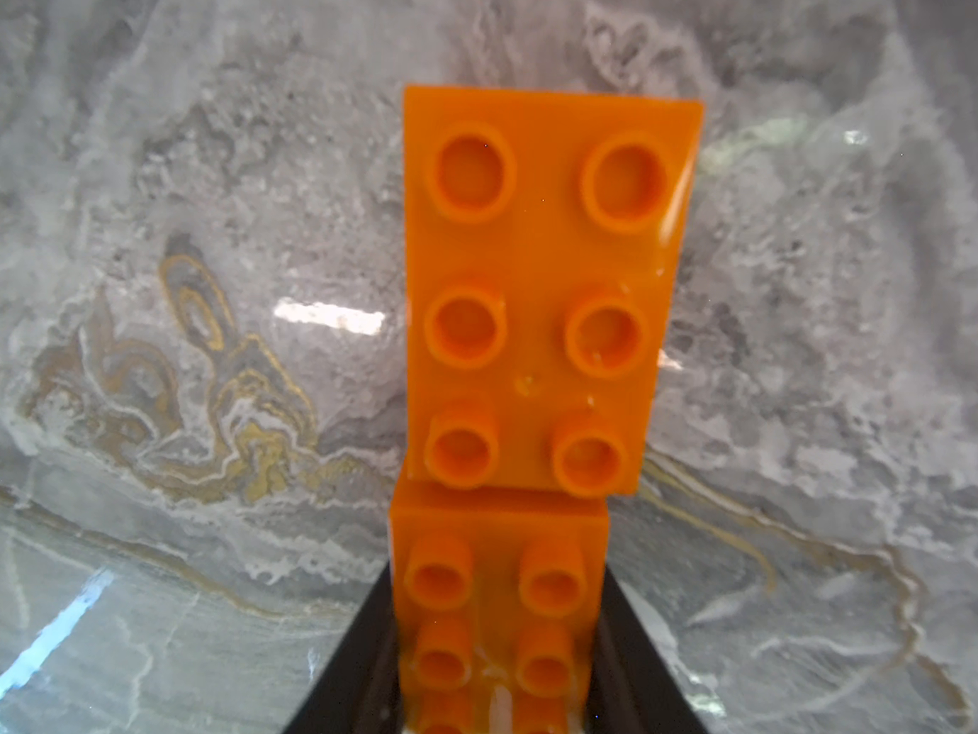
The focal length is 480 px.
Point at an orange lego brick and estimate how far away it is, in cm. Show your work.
Pixel: (496, 556)
Edge pixels: (394, 605), (593, 629)
Size in the image = sqrt((593 - 394)^2 + (629 - 605)^2) = 200 px
Physical size ≈ 3.1 cm
Depth = focal length * physical size / size in the image = 480 * 3.1 / 200 = 7.4 cm
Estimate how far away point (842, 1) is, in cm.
6.2
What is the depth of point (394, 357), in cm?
8.2
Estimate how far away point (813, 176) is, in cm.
6.9
